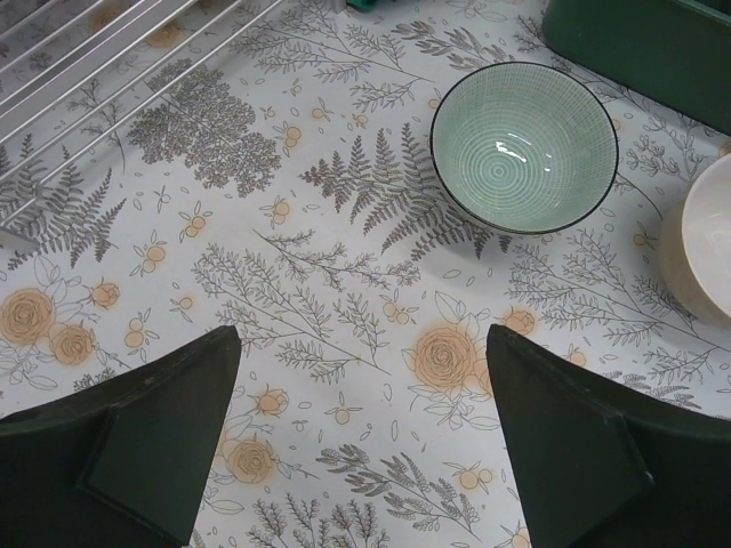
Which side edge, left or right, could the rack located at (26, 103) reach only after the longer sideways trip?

Right

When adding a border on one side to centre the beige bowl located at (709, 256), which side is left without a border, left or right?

Left

